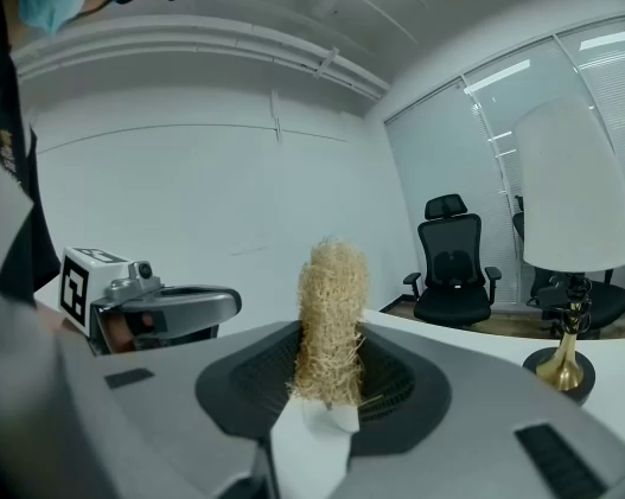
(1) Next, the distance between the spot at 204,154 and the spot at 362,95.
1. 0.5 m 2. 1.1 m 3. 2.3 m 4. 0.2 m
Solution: 3.
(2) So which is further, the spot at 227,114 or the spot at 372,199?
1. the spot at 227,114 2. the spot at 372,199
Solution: 2.
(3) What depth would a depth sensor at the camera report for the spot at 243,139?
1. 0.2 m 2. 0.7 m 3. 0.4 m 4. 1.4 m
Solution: 4.
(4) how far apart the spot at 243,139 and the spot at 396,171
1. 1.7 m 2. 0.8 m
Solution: 1.
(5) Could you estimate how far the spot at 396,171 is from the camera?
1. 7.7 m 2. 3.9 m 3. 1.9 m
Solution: 3.
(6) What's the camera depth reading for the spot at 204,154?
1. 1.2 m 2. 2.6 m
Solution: 1.
